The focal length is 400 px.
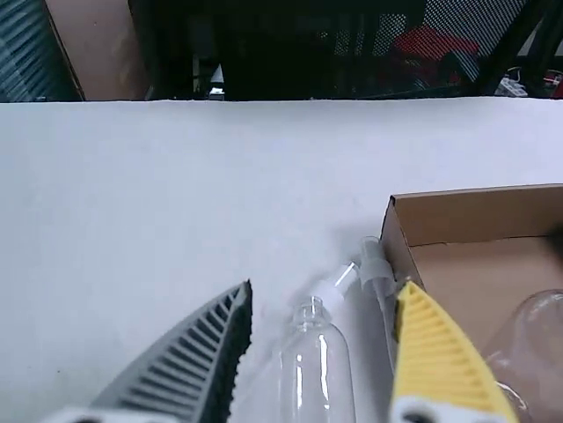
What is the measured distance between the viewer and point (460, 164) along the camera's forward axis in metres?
0.373

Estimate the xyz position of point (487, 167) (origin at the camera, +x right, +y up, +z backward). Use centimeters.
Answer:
(18.9, 4.2, -36.7)

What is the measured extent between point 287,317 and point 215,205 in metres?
0.135

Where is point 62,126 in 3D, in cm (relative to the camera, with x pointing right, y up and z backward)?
(-25.6, 10.1, -46.4)

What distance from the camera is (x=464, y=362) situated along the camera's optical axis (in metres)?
0.089

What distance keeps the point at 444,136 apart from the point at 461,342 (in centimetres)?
35.1

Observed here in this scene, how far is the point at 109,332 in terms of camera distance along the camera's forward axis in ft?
0.897

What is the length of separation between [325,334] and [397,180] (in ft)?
0.562

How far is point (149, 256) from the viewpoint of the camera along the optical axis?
0.329 meters

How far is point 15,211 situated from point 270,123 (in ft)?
0.867

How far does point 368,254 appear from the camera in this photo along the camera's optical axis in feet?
0.963

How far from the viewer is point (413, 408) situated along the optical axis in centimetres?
7.8

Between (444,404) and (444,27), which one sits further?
(444,27)

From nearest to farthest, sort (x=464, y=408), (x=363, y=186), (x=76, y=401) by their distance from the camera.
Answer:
(x=464, y=408)
(x=76, y=401)
(x=363, y=186)

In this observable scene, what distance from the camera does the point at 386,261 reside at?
286 millimetres

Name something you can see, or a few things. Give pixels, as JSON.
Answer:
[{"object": "black wire mesh panel", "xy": [493, 22]}, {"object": "tan board", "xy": [88, 48]}]

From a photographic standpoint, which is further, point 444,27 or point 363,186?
point 444,27

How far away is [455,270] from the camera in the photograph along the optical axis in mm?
292
